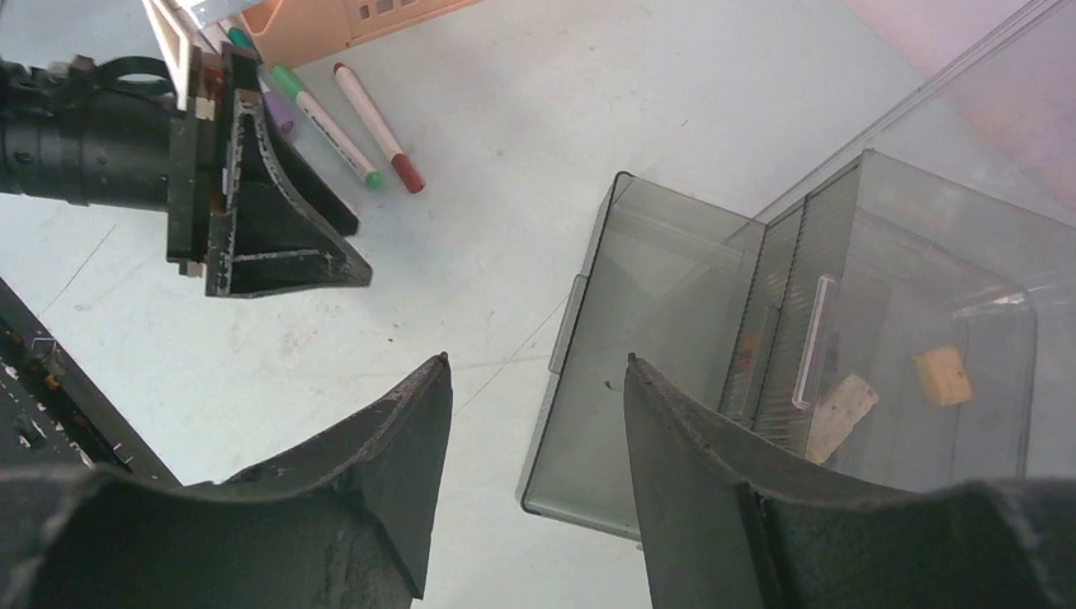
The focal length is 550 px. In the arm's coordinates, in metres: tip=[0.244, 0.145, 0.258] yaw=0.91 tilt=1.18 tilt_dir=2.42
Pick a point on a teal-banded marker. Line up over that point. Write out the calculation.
Teal-banded marker: at (286, 76)
Going straight down, the gripper lands at: (486, 425)
Error right in the picture ~ -0.161 m
Error up in the picture ~ 0.259 m
Picture right, in the arm's axes = (cos(yaw), sin(yaw)) = (cos(0.91), sin(0.91)) = (0.614, 0.790)
Picture up, in the arm's axes = (-sin(yaw), cos(yaw)) = (-0.790, 0.614)
Move = error right * picture right + error up * picture up = -0.161 * (0.614, 0.790) + 0.259 * (-0.790, 0.614) = (-0.303, 0.032) m
Target = tip + move = (0.244, 0.145) + (-0.303, 0.032) = (-0.059, 0.177) m
Length of the move = sqrt((-0.303)**2 + 0.032**2) = 0.305 m
Lined up already (within 0.02 m)? 0.305 >= 0.02, so no
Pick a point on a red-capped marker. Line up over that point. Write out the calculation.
Red-capped marker: at (349, 83)
Going straight down, the gripper lands at: (486, 425)
Error right in the picture ~ -0.114 m
Error up in the picture ~ 0.258 m
Picture right, in the arm's axes = (cos(yaw), sin(yaw)) = (cos(0.91), sin(0.91)) = (0.614, 0.790)
Picture up, in the arm's axes = (-sin(yaw), cos(yaw)) = (-0.790, 0.614)
Move = error right * picture right + error up * picture up = -0.114 * (0.614, 0.790) + 0.258 * (-0.790, 0.614) = (-0.274, 0.068) m
Target = tip + move = (0.244, 0.145) + (-0.274, 0.068) = (-0.030, 0.213) m
Length of the move = sqrt((-0.274)**2 + 0.068**2) = 0.282 m
Lined up already (within 0.02 m)? 0.282 >= 0.02, so no
